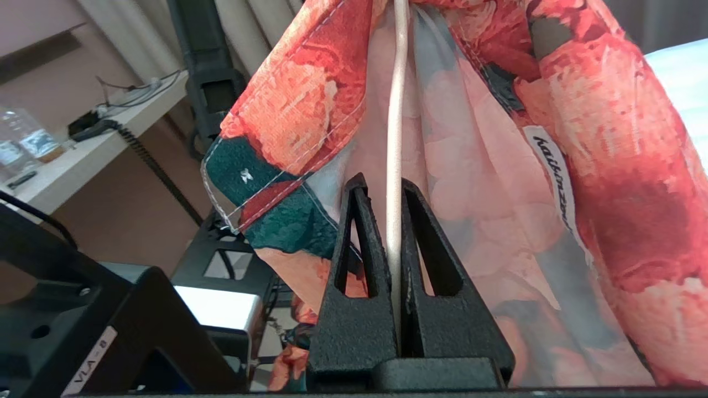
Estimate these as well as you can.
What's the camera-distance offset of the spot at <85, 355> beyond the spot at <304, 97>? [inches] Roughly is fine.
3 in
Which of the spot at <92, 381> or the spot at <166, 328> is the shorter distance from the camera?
the spot at <92, 381>
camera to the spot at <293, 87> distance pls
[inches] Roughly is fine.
4 in
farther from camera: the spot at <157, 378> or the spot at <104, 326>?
the spot at <157, 378>
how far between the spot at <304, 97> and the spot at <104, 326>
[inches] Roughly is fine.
8 in
